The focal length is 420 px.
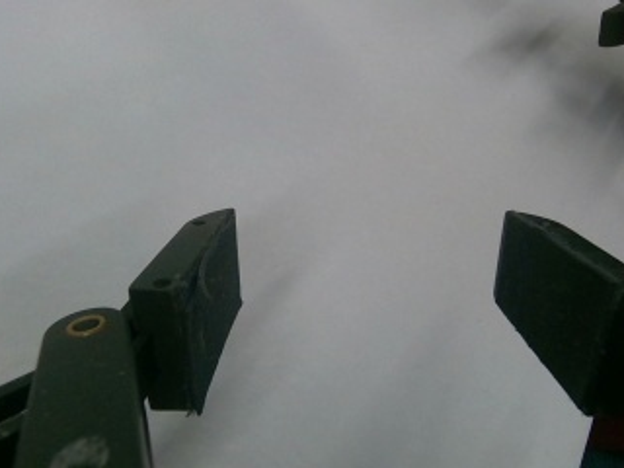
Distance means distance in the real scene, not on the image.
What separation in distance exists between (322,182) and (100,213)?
0.294 feet

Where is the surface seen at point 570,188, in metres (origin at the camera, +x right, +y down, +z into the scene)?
(0.159, -0.028, 0.253)

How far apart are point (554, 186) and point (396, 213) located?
12.0cm

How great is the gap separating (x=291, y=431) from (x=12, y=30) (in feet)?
0.600

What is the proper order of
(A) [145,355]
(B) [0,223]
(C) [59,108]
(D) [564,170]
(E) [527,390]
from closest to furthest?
(A) [145,355], (B) [0,223], (C) [59,108], (E) [527,390], (D) [564,170]

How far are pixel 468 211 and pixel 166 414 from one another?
0.541 feet

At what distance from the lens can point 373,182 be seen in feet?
0.654

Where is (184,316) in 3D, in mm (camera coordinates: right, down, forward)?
(-21, 14, 71)

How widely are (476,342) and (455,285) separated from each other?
2.6cm

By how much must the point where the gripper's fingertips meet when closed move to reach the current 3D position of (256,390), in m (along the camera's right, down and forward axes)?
(-0.032, 0.046, 0.028)

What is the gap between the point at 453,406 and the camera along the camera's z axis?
16.4 centimetres

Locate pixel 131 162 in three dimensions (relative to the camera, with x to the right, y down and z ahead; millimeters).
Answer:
(-67, -27, 160)

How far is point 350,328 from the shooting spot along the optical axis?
0.162m

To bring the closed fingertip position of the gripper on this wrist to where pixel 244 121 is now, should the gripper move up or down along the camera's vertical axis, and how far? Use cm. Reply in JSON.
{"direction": "up", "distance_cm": 5.6}

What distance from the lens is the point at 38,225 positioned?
0.139 meters

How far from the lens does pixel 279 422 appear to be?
0.456 ft

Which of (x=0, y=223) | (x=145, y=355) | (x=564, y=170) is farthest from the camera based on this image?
(x=564, y=170)

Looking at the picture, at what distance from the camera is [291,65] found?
21.3 cm

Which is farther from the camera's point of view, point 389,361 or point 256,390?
point 389,361

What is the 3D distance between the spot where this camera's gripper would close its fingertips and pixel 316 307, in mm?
55

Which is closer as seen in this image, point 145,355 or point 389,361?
point 145,355

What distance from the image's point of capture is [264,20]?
0.220m

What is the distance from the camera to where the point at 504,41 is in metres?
0.301

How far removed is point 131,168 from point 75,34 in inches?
2.65

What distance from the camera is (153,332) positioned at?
72 millimetres

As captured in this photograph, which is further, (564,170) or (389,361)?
(564,170)

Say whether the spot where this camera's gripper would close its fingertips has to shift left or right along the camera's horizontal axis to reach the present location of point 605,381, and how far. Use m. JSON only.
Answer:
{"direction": "right", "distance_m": 0.038}
